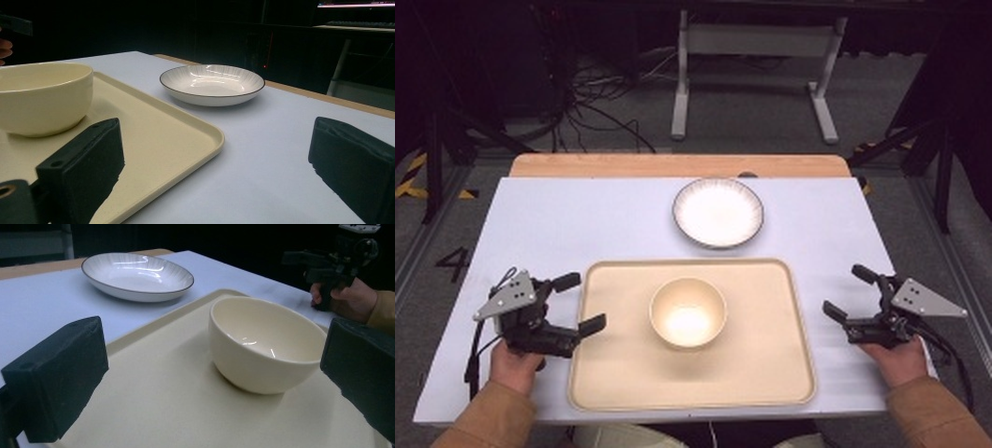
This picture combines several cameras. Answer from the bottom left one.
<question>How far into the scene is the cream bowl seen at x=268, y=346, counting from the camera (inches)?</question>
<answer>11.1 in or so.</answer>
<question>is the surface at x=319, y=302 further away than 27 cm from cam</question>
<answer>Yep</answer>
